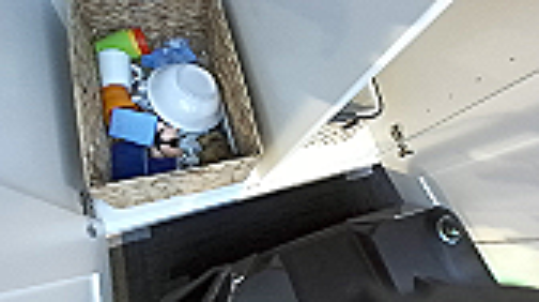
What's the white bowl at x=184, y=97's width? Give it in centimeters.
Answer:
That'd be about 15.4 centimeters.
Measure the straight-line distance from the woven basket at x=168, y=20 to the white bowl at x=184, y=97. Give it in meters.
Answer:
It comes to 0.233 meters.
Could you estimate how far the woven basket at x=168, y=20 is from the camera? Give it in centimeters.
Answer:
It's about 71.3 centimeters away.
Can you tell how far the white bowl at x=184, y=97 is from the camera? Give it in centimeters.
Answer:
Looks like 63.2 centimeters.
